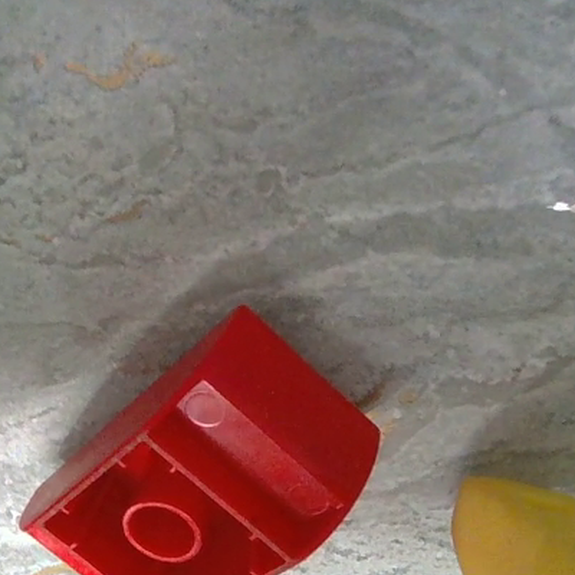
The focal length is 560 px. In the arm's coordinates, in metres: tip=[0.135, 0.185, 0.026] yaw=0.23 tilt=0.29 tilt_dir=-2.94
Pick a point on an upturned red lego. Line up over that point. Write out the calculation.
Upturned red lego: at (203, 477)
Spot straight below the gripper: (213, 510)
Gap right in the image ≈ 0.000 m
Gap up in the image ≈ 0.013 m
Image right, in the arm's axes = (cos(yaw), sin(yaw)) = (cos(0.23), sin(0.23)) = (0.974, 0.228)
Image up, in the arm's axes = (-sin(yaw), cos(yaw)) = (-0.228, 0.974)
Move = gap right · image right + gap up · image up = 0.000 · (0.974, 0.228) + 0.013 · (-0.228, 0.974) = (-0.003, 0.013) m
Goal = tip + move = (0.135, 0.185) + (-0.003, 0.013) = (0.132, 0.198) m
Length of the move = √((-0.003)² + 0.013²) = 0.013 m
Lined up before the move (within 0.02 m)? 0.013 < 0.02, so yes
